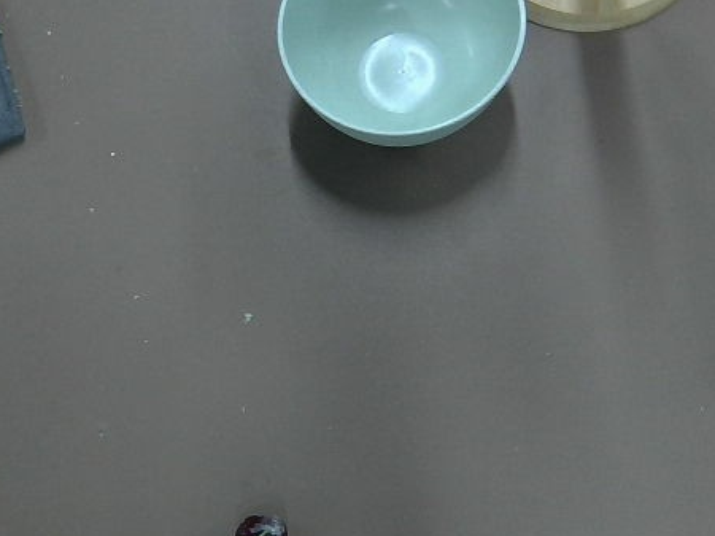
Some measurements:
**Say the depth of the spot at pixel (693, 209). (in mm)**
approx. 417 mm

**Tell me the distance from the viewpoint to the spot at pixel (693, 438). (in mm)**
approx. 387 mm

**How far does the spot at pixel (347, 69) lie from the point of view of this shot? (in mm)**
approx. 442 mm

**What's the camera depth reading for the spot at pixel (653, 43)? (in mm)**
approx. 444 mm

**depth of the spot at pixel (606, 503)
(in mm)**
approx. 383 mm

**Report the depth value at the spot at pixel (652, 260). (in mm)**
approx. 412 mm

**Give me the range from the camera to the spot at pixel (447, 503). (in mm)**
approx. 390 mm

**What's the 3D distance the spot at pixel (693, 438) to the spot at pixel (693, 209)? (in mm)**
approx. 126 mm

